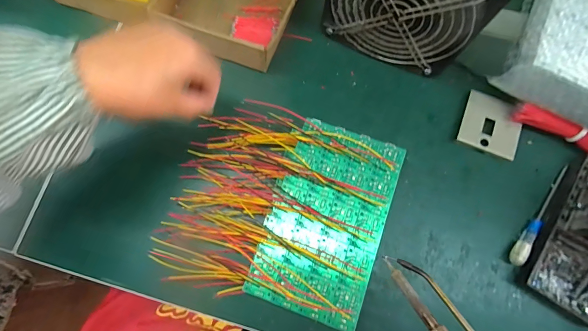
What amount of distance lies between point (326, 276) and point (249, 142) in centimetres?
15.1

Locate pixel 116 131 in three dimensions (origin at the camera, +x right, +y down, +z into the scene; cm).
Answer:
(-20.5, -3.9, 36.1)

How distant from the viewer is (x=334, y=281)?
29.2 centimetres

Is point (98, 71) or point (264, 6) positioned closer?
point (98, 71)

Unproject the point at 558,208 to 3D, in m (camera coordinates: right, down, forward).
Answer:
(0.274, 0.044, 0.353)

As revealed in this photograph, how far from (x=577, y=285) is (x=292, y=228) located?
0.294m

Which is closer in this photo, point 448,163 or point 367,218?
point 367,218

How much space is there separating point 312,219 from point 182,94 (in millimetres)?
159

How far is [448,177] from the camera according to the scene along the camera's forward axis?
36.6 centimetres

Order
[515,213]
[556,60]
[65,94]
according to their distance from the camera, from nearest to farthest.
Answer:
[65,94], [556,60], [515,213]

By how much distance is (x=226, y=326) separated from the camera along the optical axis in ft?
1.161

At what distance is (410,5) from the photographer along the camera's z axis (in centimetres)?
30.7

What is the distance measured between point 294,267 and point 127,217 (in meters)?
0.191

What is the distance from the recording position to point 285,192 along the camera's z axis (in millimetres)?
308

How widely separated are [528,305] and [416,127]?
210 mm

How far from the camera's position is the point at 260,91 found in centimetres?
37.6

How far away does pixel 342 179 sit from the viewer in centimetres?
31.6

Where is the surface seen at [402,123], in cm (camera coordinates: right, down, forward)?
(12.2, -4.8, 37.7)

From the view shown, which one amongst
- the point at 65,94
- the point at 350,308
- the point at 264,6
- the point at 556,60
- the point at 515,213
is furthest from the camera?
the point at 264,6

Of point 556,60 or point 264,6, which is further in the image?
point 264,6

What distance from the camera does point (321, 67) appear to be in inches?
15.37

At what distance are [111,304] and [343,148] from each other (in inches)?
13.58

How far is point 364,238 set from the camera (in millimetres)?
302
